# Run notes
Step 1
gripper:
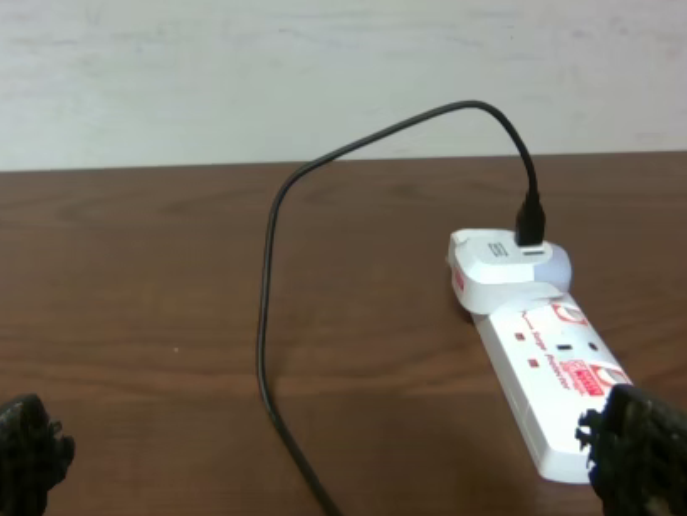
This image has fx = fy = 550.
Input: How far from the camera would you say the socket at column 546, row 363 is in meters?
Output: Approximately 0.311 meters.
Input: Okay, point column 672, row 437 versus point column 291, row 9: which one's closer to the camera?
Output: That's point column 672, row 437.
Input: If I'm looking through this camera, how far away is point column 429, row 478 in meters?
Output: Approximately 0.276 meters.
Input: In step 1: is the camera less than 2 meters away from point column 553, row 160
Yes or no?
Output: yes
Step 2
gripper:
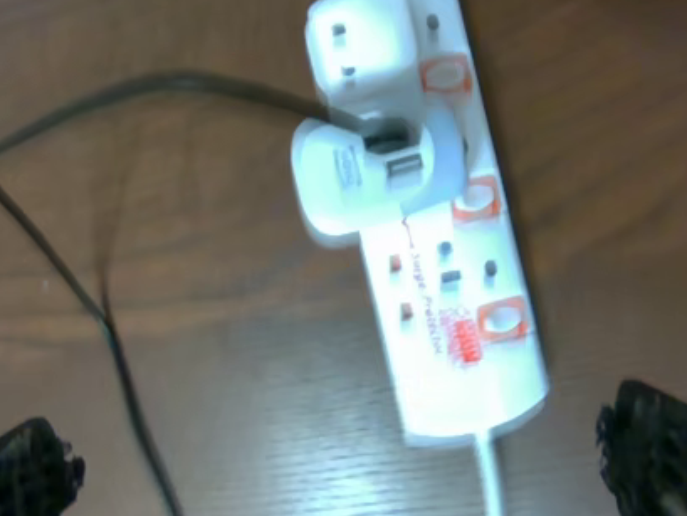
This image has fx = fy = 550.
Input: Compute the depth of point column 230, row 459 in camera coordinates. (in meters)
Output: Approximately 0.303 meters.
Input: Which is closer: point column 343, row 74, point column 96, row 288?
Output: The closer one is point column 343, row 74.
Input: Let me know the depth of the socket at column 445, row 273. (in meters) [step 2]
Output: Depth: 0.238 meters.
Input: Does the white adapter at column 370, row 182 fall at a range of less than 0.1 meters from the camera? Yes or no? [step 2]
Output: no
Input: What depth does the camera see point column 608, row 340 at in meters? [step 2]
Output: Somewhere near 0.255 meters.
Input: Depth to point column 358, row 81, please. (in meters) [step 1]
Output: It's roughly 0.571 meters from the lens.
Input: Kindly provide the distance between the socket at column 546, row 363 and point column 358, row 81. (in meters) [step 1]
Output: Estimated: 0.370 meters.
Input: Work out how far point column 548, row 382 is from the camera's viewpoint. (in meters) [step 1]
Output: 0.299 meters.
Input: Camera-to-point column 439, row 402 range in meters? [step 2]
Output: About 0.248 meters.
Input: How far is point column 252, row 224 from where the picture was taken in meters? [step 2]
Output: It's about 0.285 meters away.
